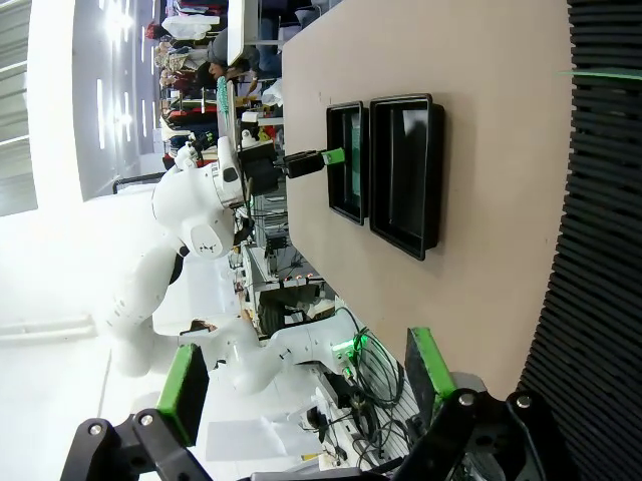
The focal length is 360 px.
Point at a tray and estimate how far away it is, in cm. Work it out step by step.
Location: (406, 122)
Edges: (406, 95), (407, 253)
Span in the image = √((407 − 406)² + (253 − 95)²) = 158 px
True span ≈ 19.2 cm
Depth = focal length × true span / span in the image = 360 × 19.2 / 158 = 43.7 cm
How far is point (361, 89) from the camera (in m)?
0.541
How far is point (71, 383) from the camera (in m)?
3.182
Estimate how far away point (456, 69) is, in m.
0.335
